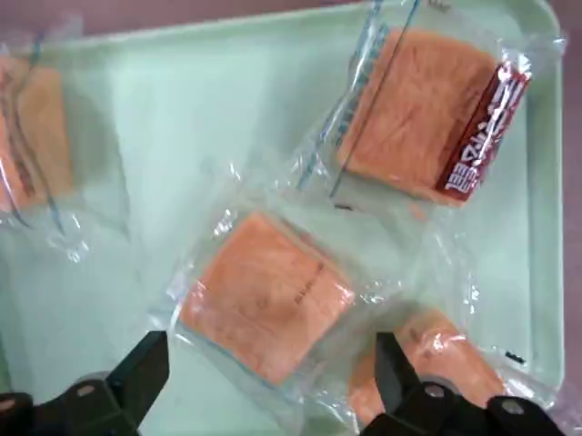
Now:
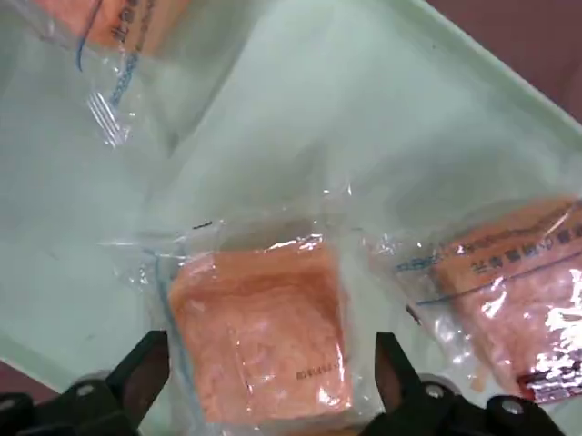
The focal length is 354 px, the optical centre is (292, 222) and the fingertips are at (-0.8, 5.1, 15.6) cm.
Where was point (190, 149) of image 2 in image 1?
[138, 224]
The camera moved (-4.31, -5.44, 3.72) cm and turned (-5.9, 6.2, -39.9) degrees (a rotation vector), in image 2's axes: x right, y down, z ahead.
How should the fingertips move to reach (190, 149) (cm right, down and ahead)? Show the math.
In image 1: (138, 224)
Lens distortion: small
With the camera's turn undone = (138, 224) rotated by (5.9, -6.2, 39.9) degrees = (140, 69)
Shift in y = 69 - 149 = -80 px
Pixels from centre = 69 - 222 = -153 px
Depth = (focal length × move down - pixels from centre × move ahead) / shift = (354 × (-5.44) - (-153) × 3.72) / (-80) = (-1925.76 - (-569.16)) / (-80) = -1356.6 / (-80) = 17.0 cm
Right of the camera = (x - centre x) × depth / focal length = (190 - 292) × 17.0 / 354 = -4.9 cm
Down from the camera = (y - centre y) × depth / focal length = (149 - 222) × 17.0 / 354 = -3.5 cm
From the fingertips = (right, down, depth) - fingertips = (-4.9, -3.5, 17.0) - (-0.8, 5.1, 15.6) = (-4.1, -8.6, 1.4) cm
Between the fingers? no
